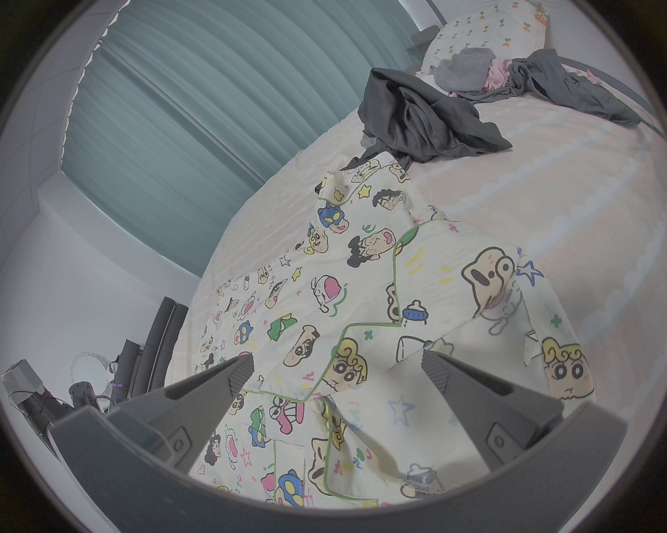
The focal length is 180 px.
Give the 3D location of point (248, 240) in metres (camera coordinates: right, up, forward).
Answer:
(-0.290, 0.092, 0.582)

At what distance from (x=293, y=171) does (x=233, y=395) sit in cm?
83.0

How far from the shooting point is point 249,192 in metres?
1.399

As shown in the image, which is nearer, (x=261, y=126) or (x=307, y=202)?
(x=307, y=202)

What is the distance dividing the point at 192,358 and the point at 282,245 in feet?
1.404

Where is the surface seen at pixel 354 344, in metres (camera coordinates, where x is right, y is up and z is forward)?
(0.017, -0.061, 0.135)

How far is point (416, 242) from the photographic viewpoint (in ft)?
0.381

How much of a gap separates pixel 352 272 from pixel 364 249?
0.030 m

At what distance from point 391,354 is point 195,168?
1.815 meters

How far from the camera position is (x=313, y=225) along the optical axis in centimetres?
25.4

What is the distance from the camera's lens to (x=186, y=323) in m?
0.646

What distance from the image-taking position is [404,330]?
12.7 centimetres

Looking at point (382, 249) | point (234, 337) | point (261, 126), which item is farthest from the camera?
point (261, 126)

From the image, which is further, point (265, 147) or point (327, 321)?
point (265, 147)

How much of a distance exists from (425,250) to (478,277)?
3.9cm

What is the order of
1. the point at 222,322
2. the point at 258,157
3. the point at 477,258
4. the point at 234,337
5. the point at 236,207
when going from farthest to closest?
the point at 236,207
the point at 258,157
the point at 222,322
the point at 234,337
the point at 477,258

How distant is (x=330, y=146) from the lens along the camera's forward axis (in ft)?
1.928

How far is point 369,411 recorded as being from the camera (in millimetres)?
114

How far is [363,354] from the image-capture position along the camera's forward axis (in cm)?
13.3

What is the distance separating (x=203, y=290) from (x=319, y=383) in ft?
2.638

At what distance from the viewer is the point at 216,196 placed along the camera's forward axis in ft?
4.503

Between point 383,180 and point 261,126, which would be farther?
point 261,126

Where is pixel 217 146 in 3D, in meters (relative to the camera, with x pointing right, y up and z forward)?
(-0.884, 0.928, 1.076)
